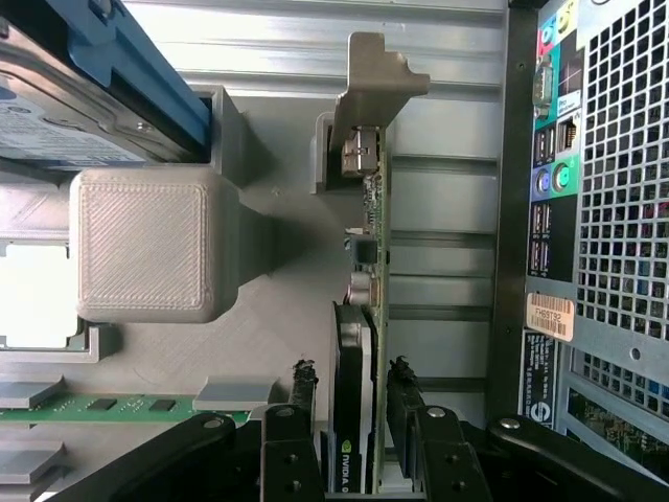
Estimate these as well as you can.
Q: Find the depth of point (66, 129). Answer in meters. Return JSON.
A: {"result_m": 0.129}
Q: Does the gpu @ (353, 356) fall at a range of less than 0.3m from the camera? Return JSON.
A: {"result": true}
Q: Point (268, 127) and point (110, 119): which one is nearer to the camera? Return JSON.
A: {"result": "point (110, 119)"}
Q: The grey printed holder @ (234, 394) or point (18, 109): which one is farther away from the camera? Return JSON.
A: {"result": "grey printed holder @ (234, 394)"}
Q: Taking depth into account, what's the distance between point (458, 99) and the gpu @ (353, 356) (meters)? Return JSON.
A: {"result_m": 0.154}
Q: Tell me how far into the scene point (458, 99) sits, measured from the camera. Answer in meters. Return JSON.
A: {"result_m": 0.219}
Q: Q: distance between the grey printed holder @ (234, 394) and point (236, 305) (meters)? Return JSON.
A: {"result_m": 0.044}
